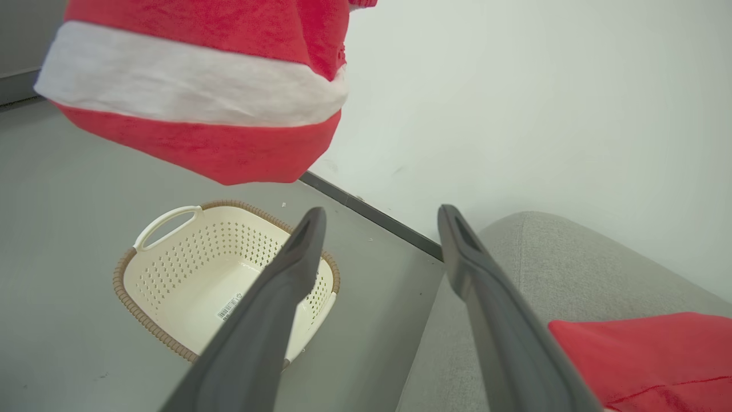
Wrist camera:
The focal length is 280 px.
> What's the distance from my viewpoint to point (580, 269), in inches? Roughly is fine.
Approximately 13 in.
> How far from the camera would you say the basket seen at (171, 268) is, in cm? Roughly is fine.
Approximately 49 cm.
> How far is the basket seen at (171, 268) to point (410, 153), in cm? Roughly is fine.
Approximately 50 cm.
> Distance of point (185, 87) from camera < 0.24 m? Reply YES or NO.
YES.
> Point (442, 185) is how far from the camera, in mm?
Approximately 621 mm.
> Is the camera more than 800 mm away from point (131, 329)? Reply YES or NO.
NO.
